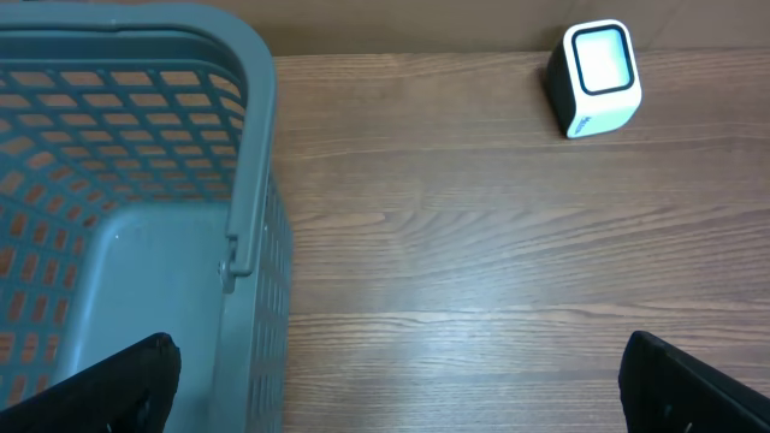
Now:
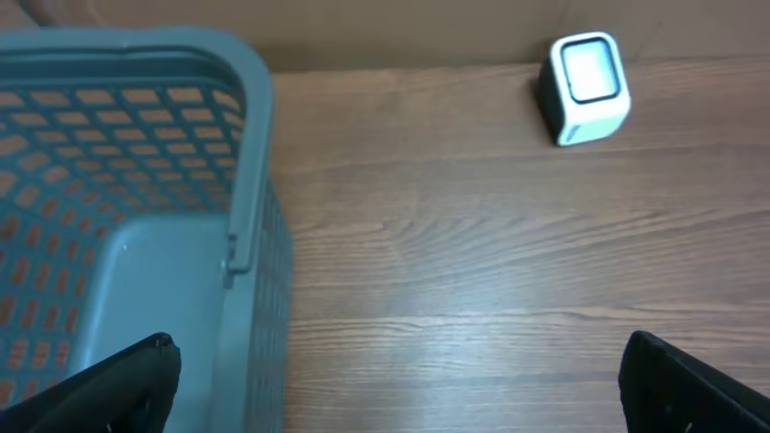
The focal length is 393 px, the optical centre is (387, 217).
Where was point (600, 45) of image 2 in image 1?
[614, 33]
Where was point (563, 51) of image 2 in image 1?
[575, 39]
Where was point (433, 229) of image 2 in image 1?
[437, 221]
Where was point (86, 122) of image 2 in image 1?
[73, 105]
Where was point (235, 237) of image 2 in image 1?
[236, 237]
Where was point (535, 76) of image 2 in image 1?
[544, 65]
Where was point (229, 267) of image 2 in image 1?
[229, 270]
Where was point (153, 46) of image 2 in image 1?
[145, 24]
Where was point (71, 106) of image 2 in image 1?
[56, 88]
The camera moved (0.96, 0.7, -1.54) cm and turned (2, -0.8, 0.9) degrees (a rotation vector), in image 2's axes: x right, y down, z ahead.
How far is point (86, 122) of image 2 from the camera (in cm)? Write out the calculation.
Match in image 1: (73, 105)
Lens distortion: small
With the camera's turn undone = (73, 105) rotated by (-2, 0.8, -0.9) degrees = (83, 126)
Disparity in y = 126 - 122 = 4 px, too small to triangulate
Depth ≈ 33.0 cm
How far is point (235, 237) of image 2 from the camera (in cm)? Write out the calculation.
Match in image 1: (236, 237)
Lens distortion: small
With the camera's turn undone = (236, 237) rotated by (-2, 0.8, -0.9) degrees = (242, 253)
Disparity in y = 253 - 237 = 16 px
Pixels from centre = 253 - 217 = 36 px
Depth = (focal length × move down - pixels from centre × move ahead) / disparity = (393 × 0.7 - 36 × (-1.54)) / 16 = (275.1 - (-55.44)) / 16 = 330.54 / 16 = 20.7 cm
